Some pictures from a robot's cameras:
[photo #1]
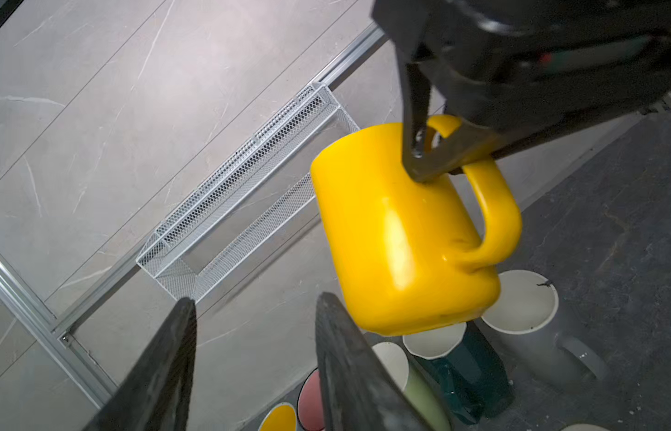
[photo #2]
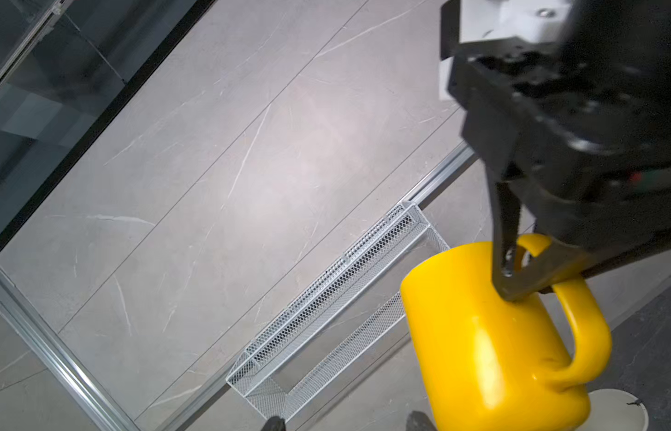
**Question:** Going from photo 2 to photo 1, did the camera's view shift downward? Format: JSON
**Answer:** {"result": "yes"}

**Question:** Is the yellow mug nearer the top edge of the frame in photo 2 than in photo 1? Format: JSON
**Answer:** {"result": "no"}

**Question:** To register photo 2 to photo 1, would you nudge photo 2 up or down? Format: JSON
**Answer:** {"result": "up"}

